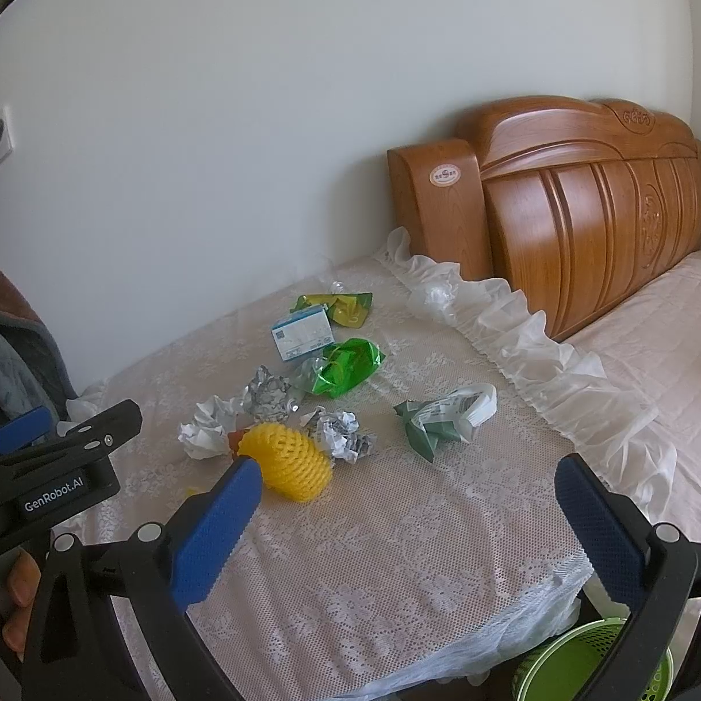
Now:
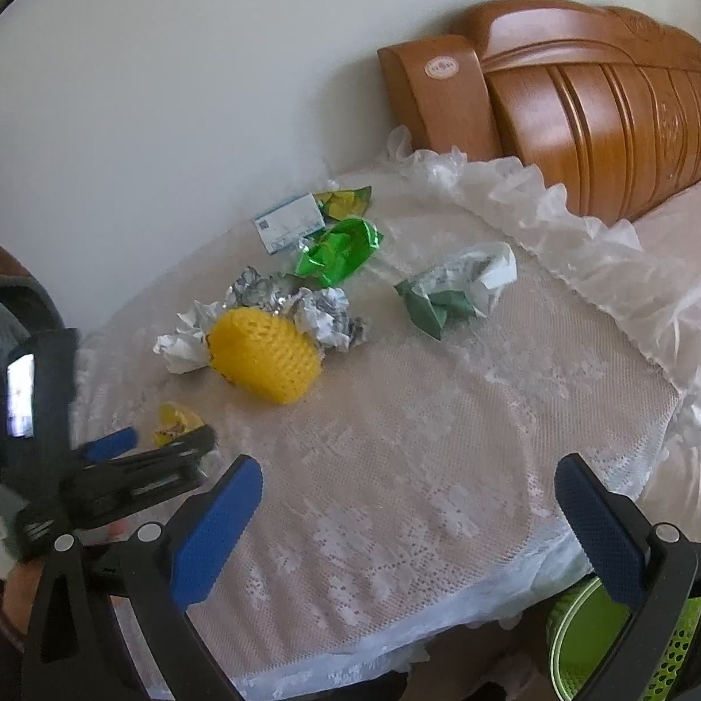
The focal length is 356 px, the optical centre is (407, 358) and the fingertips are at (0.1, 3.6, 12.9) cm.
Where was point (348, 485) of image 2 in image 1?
[356, 571]
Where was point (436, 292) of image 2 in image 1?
[430, 422]
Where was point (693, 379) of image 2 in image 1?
[635, 492]
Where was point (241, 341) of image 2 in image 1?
[272, 457]
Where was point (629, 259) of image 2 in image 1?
[593, 387]
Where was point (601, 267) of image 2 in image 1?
[568, 395]
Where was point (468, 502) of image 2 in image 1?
[449, 587]
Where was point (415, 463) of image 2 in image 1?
[409, 557]
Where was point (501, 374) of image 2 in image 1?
[478, 489]
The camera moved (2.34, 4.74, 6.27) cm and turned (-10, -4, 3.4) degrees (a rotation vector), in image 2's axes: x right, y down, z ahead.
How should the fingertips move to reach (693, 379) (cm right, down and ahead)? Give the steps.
Match in image 1: (635, 492)
Lens distortion: too large to triangulate
Estimated depth: about 18.9 cm
Right of the camera: about 20.1 cm
Down from the camera: about 1.4 cm
From the fingertips = (right, down, depth) - fingertips = (20.1, 1.4, 18.9) - (0.1, 3.6, 12.9) = (20.0, -2.2, 6.0) cm
Is that point where the fingertips would close? no
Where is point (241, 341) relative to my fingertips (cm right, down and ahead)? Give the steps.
Match in image 1: (272, 457)
Lens distortion: small
Without the rotation = (272, 457) rotated by (10, 4, -3.4) degrees = (308, 398)
Shift in x = 308 - 241 = 67 px
Pixels from centre = 308 - 407 = -99 px
Depth = (focal length * move right - pixels from centre * move ahead) / shift = (356 * 2.34 - (-99) * 6.27) / 67 = (833.04 - (-620.73)) / 67 = 1453.77 / 67 = 21.7 cm
Right of the camera: about -11.0 cm
Down from the camera: about -1.1 cm
From the fingertips = (right, down, depth) - fingertips = (-11.0, -1.1, 21.7) - (0.1, 3.6, 12.9) = (-11.1, -4.7, 8.8) cm
Is that point where the fingertips would close? no
